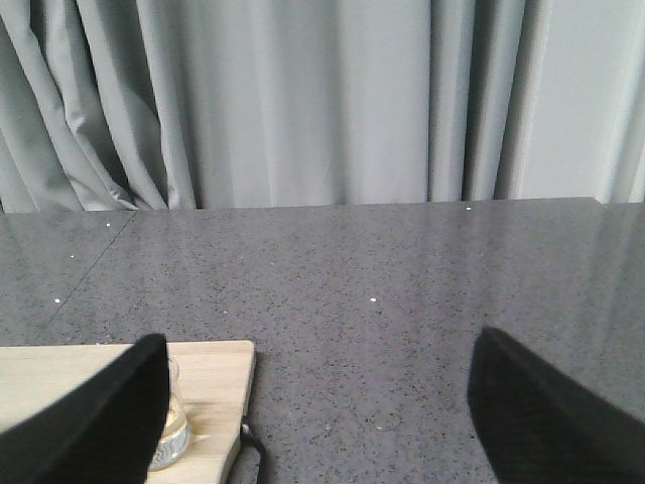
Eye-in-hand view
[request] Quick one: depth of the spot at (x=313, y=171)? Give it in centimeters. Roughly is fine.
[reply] around 72 cm
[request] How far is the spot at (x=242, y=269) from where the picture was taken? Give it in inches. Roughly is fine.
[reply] around 23 in
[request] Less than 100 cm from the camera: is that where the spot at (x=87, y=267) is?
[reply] yep
